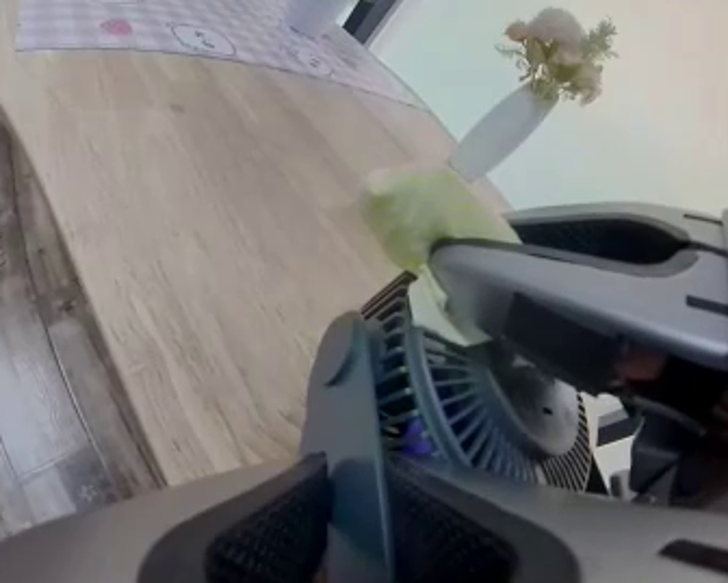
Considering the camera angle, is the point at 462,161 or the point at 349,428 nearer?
the point at 349,428

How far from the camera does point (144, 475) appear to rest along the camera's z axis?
618 millimetres

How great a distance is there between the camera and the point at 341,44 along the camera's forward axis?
621 mm

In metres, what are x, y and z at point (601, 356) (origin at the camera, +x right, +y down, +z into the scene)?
(0.063, 0.017, 0.076)

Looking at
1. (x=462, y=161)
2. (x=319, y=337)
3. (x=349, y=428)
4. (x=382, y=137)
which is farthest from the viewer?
(x=462, y=161)

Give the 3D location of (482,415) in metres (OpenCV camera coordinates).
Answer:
(0.042, 0.044, 0.109)

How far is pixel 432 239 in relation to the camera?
128mm

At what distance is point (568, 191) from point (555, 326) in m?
1.039

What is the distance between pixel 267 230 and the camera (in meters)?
0.218

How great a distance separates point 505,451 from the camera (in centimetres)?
10.8

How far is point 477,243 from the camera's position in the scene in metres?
0.118

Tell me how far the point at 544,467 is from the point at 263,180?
25.4 centimetres

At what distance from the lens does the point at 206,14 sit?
1.195 feet

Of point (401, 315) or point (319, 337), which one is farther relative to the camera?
point (319, 337)

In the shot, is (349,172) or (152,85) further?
(349,172)

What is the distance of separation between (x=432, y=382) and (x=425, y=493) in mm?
36

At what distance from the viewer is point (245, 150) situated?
25.0 cm

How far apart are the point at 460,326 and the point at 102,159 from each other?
0.229 metres

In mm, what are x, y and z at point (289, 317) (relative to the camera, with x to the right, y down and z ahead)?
(-44, 16, 192)

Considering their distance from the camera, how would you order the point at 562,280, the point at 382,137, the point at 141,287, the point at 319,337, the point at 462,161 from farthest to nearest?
the point at 462,161 → the point at 382,137 → the point at 319,337 → the point at 141,287 → the point at 562,280

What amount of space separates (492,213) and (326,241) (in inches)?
5.77

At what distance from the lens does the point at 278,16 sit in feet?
1.707

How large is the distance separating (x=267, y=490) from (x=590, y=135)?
3.713 ft
